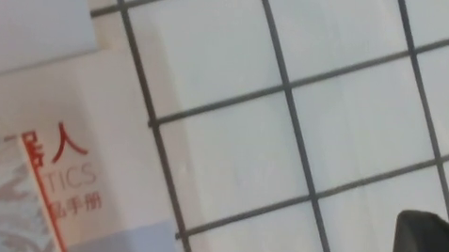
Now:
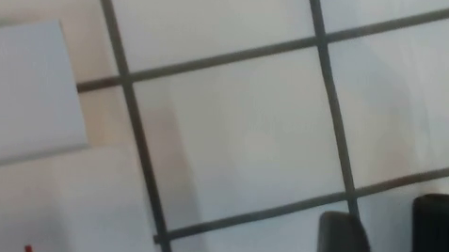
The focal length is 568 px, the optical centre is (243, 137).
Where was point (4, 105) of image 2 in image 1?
[37, 27]
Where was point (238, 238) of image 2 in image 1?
[208, 120]
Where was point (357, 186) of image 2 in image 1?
[291, 80]
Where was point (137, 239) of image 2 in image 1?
[135, 119]
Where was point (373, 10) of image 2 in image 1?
out of view
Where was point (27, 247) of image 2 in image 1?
[60, 123]
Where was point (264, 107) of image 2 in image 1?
[221, 24]
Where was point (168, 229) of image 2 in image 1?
[157, 117]
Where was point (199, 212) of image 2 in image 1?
[179, 103]
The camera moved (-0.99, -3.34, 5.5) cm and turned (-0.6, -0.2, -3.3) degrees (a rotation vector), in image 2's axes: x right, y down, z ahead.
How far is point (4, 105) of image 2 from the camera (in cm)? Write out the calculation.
In image 1: (37, 27)
Lens distortion: small
Corrected for the turn = (37, 27) rotated by (0.6, 0.2, 3.3) degrees = (46, 9)
Parallax in y = 9 - 105 = -96 px
Pixels from centre = 9 - 137 = -128 px
Depth = (focal length × move down - pixels from centre × move ahead) / parallax = (568 × (-3.34) - (-128) × 5.5) / (-96) = (-1897.12 - (-704)) / (-96) = -1193.12 / (-96) = 12.4 cm
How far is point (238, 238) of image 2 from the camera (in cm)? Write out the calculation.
In image 1: (208, 120)
Lens distortion: small
Corrected for the turn = (208, 120) rotated by (0.6, 0.2, 3.3) degrees = (211, 112)
Parallax in y = 112 - 238 = -126 px
Pixels from centre = 112 - 137 = -25 px
Depth = (focal length × move down - pixels from centre × move ahead) / parallax = (568 × (-3.34) - (-25) × 5.5) / (-126) = (-1897.12 - (-137.5)) / (-126) = -1759.62 / (-126) = 14.0 cm
